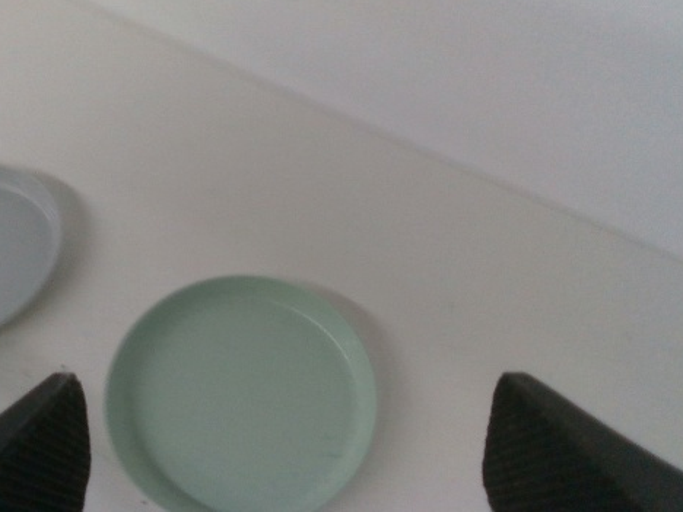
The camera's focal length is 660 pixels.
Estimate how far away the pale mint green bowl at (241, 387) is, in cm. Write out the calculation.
Real size ≈ 18.7 cm
Opposite edges: (107, 393), (375, 393)
Size in the image = 375 − 107 = 268 px
Distance = focal length × real size ÷ size in the image = 660 × 18.7 ÷ 268 = 46.1 cm
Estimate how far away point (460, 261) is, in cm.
53.6
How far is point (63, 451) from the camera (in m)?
0.10
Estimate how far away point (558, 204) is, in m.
0.57
